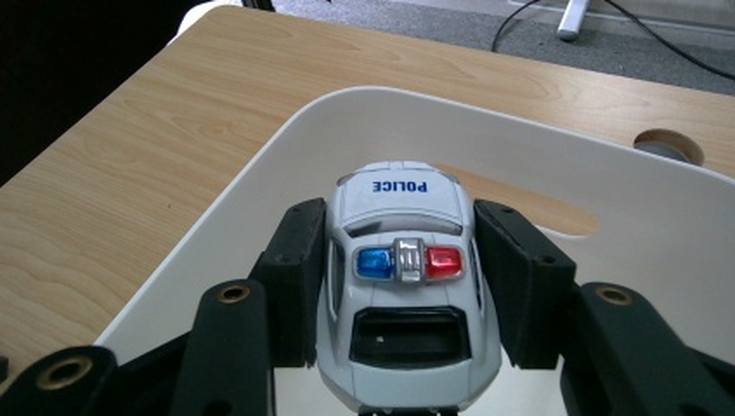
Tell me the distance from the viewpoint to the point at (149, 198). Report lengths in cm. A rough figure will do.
Around 33cm.
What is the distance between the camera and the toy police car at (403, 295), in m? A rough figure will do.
0.07m from the camera.
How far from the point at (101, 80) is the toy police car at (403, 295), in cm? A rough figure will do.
Roughly 127cm in a straight line.
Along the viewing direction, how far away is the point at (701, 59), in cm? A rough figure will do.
The point at (701, 59) sits about 123cm away.
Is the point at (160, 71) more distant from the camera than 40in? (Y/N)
N
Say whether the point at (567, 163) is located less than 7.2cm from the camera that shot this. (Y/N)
N
